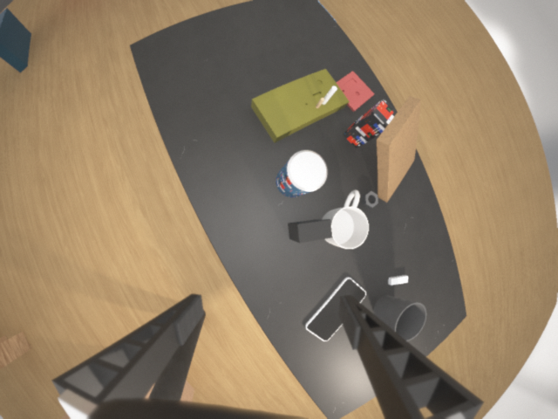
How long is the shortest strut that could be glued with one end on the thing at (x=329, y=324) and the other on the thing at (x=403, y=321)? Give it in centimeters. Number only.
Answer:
4
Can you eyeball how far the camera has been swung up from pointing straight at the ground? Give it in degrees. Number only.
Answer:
10
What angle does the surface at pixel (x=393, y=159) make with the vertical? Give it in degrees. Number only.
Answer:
40
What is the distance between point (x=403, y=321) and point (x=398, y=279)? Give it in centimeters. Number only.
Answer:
10
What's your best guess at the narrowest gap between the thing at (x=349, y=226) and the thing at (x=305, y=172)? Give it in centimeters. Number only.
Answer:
6
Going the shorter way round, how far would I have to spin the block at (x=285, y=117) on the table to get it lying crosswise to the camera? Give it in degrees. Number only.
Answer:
32
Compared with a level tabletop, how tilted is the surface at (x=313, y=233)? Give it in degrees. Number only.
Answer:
0
